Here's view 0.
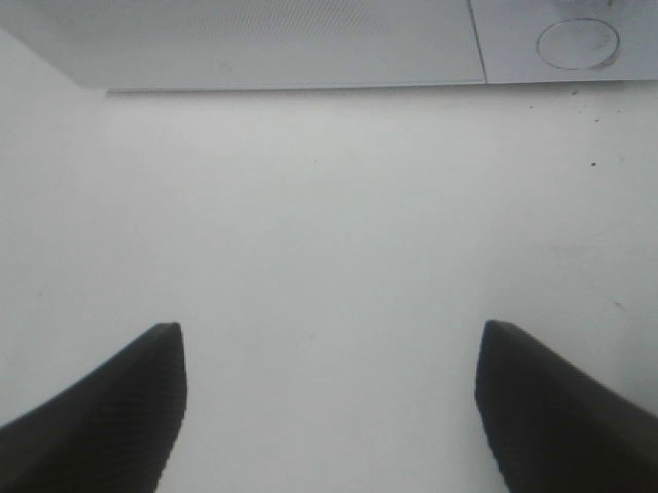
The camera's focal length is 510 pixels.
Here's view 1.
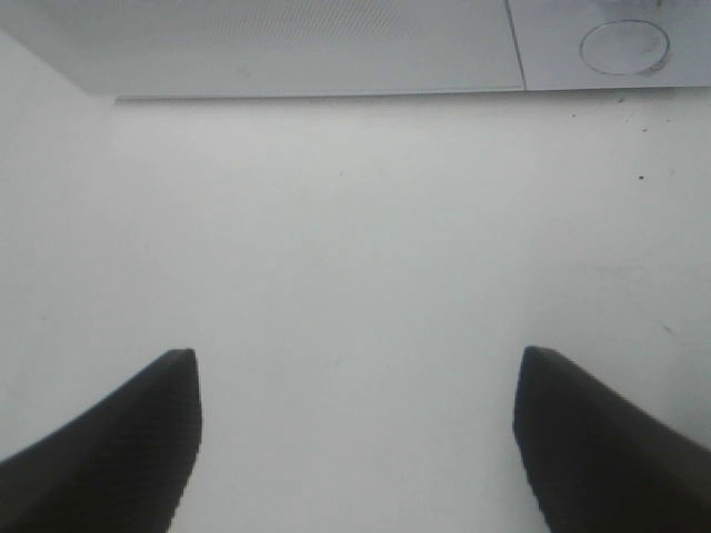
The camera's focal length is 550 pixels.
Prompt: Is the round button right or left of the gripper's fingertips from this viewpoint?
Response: right

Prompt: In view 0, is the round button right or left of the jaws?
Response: right

